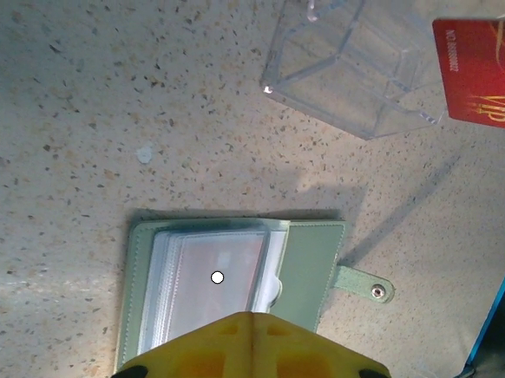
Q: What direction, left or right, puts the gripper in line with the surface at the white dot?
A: left
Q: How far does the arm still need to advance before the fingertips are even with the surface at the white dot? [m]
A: 0.084
